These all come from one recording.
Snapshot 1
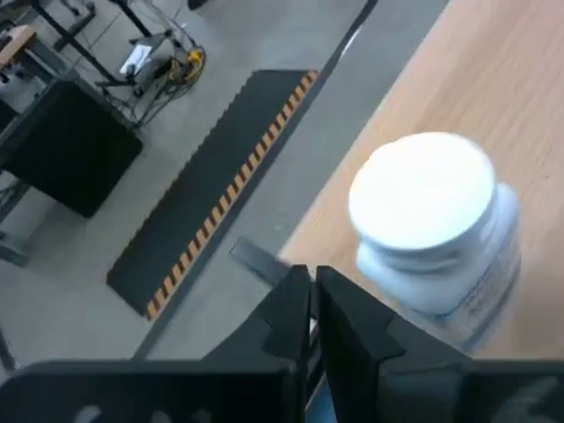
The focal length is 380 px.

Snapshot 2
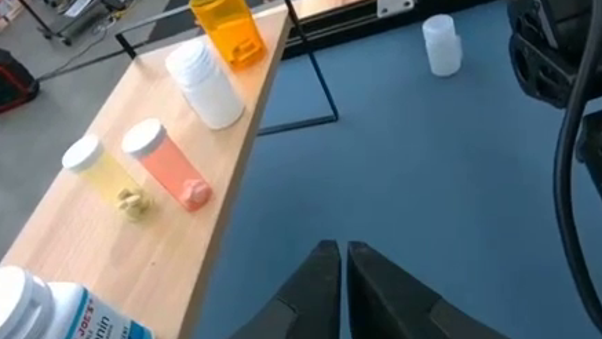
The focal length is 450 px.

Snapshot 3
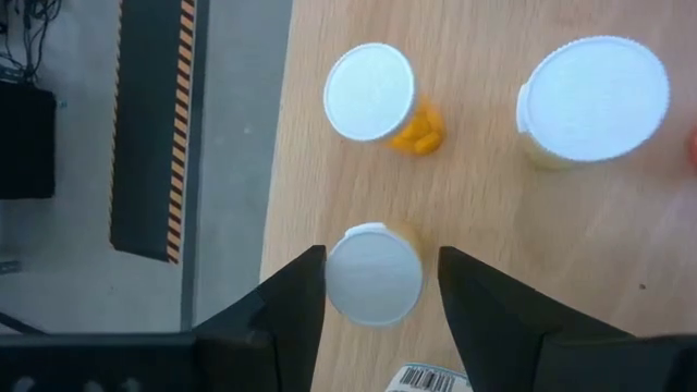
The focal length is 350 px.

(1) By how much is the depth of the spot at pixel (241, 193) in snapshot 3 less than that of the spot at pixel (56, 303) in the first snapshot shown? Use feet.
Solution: 2.0 ft
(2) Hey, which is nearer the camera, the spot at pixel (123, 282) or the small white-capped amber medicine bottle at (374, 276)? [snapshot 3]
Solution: The small white-capped amber medicine bottle at (374, 276)
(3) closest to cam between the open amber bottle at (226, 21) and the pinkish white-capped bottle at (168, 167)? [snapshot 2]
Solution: The pinkish white-capped bottle
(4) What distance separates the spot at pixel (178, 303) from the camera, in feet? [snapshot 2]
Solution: 0.8 ft
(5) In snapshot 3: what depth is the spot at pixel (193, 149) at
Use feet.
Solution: 4.9 ft
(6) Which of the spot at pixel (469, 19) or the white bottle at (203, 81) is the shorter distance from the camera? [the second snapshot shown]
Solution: The white bottle at (203, 81)
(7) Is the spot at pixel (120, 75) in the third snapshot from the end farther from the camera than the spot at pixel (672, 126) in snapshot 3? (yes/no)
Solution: Yes
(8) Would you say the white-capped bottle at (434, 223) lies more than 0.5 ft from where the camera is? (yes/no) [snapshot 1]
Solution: No
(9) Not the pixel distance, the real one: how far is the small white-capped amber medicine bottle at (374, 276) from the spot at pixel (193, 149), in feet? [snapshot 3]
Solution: 5.1 ft
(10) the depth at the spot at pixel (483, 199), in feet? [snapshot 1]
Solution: 0.3 ft
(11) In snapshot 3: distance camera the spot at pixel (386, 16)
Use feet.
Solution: 0.5 ft
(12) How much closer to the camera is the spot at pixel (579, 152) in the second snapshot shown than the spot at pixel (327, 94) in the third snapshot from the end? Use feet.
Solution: 5.1 ft
